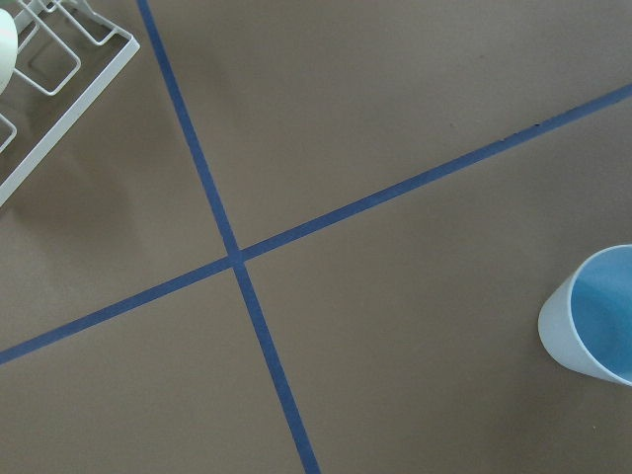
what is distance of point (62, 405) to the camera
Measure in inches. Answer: 13.9
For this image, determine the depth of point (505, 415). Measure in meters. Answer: 0.313
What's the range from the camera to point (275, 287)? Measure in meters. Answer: 0.361
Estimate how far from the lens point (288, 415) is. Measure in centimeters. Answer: 33.0
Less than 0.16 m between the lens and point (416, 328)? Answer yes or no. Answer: No.
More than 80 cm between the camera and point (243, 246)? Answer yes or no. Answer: No.
